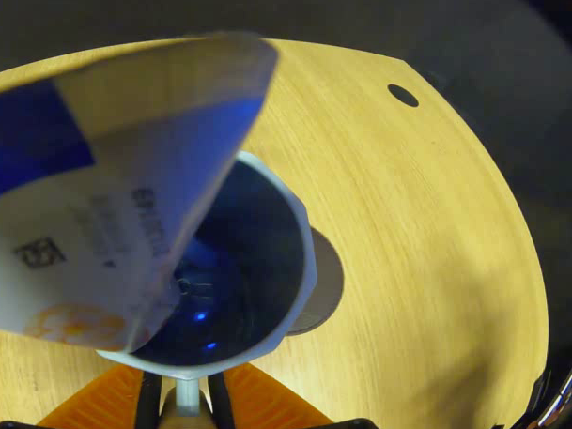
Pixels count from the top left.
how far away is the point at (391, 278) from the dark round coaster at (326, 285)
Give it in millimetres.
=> About 97 millimetres apart.
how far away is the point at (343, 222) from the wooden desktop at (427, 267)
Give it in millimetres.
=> About 149 millimetres apart.
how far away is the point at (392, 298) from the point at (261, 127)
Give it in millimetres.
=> About 298 millimetres apart.
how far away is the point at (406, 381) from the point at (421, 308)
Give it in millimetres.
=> About 105 millimetres apart.
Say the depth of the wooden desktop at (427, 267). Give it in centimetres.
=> About 38.1 centimetres from the camera.
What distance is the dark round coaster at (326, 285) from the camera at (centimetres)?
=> Looks like 31.2 centimetres.
